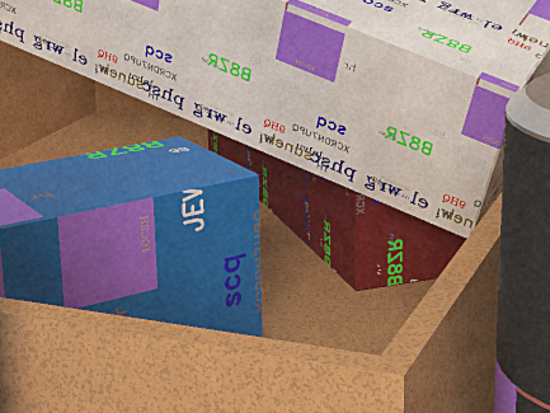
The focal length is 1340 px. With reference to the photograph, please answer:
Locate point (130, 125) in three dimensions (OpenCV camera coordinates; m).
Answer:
(-0.077, -0.043, 0.710)

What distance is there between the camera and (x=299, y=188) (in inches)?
21.10

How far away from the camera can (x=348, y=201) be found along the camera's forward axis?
1.592 feet

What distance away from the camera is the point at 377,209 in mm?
483

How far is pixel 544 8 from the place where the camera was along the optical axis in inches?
18.72

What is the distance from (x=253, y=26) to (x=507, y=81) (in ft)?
0.293

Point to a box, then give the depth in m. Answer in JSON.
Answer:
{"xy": [121, 235], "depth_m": 0.409}

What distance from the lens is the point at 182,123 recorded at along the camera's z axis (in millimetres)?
710

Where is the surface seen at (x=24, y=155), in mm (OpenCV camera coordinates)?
(-123, -25, 661)

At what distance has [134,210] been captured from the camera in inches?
16.09

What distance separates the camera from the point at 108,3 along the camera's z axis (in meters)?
0.481

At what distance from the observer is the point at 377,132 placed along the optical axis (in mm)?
458

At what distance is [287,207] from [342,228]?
0.201 ft
